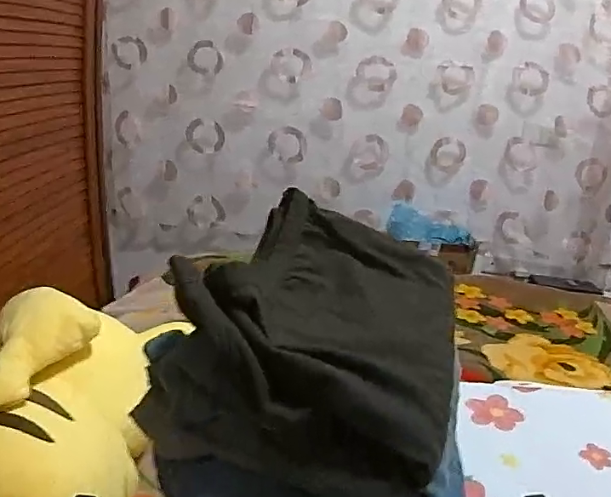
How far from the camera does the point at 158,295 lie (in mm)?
1124

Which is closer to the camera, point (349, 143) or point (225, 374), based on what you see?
point (225, 374)

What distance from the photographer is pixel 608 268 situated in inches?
80.47

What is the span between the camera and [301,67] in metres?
1.93

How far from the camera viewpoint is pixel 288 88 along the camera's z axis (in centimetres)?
196.0

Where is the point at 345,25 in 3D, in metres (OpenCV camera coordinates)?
(0.147, -0.854, 1.879)

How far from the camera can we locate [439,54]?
1899 mm

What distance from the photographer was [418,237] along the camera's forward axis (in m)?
1.96

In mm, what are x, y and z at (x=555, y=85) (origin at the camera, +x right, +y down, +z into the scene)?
(970, -697, 1880)

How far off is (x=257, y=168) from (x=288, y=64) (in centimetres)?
43.0

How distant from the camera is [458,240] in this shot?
6.495 feet

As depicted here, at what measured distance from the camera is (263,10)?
186.5cm

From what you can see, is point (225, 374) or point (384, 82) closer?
point (225, 374)

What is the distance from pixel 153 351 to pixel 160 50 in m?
1.91

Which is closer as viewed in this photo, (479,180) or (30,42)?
(30,42)

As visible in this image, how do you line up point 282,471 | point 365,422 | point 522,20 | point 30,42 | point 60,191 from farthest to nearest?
1. point 522,20
2. point 60,191
3. point 30,42
4. point 282,471
5. point 365,422

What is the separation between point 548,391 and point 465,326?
71.6 centimetres

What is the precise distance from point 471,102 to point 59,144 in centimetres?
153.5

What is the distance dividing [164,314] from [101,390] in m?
0.49

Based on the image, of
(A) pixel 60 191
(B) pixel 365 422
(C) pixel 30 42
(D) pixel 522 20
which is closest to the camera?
(B) pixel 365 422

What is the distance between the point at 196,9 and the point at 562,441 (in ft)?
6.33

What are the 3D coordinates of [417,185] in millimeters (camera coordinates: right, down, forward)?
(436, -257, 2057)

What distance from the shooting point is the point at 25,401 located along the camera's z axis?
0.48 meters
